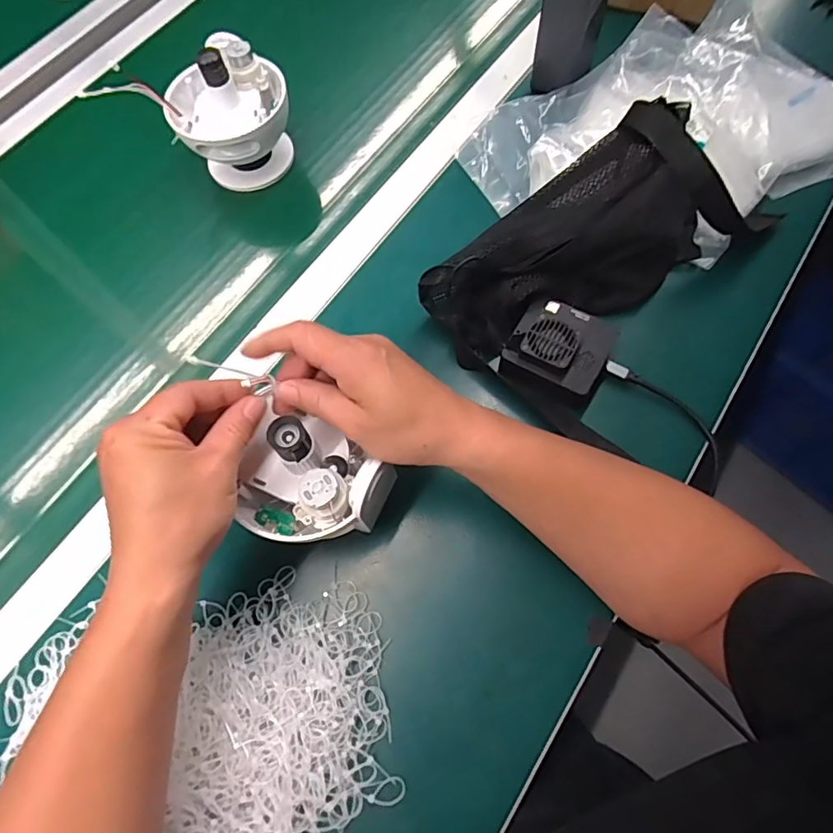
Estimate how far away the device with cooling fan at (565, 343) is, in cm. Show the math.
Opposite edges: (514, 328), (605, 368)
Actual size ≈ 8.2 cm
Size in the image = √((605 - 514)² + (368 - 328)²) = 99 px
Focal length ≈ 520 px
Depth = focal length × actual size / size in the image = 520 × 8.2 / 99 = 43.1 cm
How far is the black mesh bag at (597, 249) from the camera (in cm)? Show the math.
Opposite edges: (442, 327), (711, 159)
Actual size ≈ 26.8 cm
Size in the image = √((711 - 442)² + (327 - 159)²) = 317 px
Depth = focal length × actual size / size in the image = 520 × 26.8 / 317 = 44.0 cm
